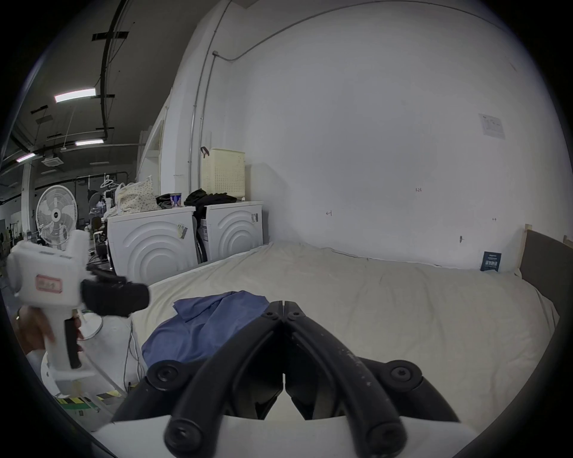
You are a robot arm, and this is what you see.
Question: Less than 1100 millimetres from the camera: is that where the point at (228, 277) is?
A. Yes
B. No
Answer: A

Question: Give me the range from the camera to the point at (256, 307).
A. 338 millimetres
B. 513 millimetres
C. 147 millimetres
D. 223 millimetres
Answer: B

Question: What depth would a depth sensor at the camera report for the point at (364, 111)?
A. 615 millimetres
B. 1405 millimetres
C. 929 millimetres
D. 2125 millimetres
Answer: C

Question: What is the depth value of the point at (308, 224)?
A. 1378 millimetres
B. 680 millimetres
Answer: A

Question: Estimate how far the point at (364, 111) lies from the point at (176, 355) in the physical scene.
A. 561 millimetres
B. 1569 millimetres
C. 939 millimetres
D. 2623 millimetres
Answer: B

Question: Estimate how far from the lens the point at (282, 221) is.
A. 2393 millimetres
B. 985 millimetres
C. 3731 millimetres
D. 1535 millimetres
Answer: D

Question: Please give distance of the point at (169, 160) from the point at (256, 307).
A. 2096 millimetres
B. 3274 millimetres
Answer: A

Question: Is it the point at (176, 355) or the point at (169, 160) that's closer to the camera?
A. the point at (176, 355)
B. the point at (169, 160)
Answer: A

